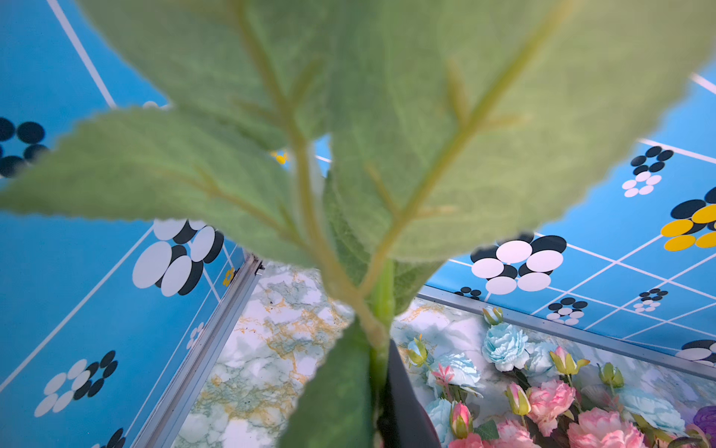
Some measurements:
Give me the depth of the spot at column 408, row 339. (in millimetres)
around 421 millimeters
So how far away from us is the spot at column 301, row 348 in this picture (millimetres)?
around 375 millimeters
In this picture, how far from the camera is the spot at column 346, row 413 (millimetres)?
around 60 millimeters
Need the closer of the spot at column 126, row 410 and the spot at column 106, row 300 to the camera.
the spot at column 106, row 300
How much distance separates the camera from the spot at column 197, row 343 (millimetres)?
around 386 millimeters
Give me the depth of the spot at column 630, row 216. (in millimetres)
around 359 millimeters
